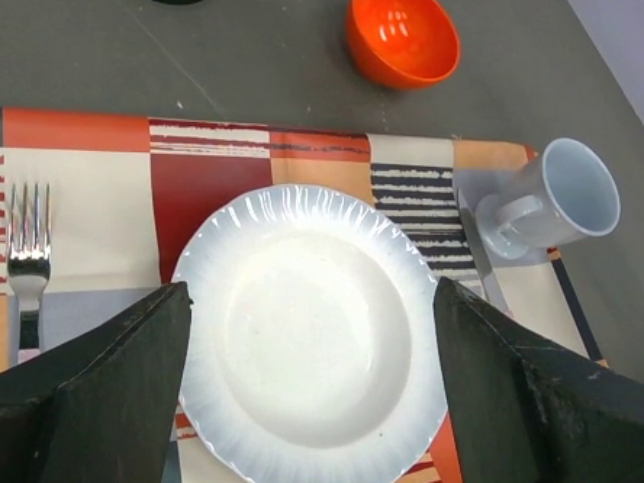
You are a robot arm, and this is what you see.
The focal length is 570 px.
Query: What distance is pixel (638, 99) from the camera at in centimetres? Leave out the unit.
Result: 78.8
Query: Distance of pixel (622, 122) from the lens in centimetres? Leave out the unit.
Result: 71.0
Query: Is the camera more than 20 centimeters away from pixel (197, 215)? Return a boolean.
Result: true
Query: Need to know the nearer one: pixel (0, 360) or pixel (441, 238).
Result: pixel (0, 360)
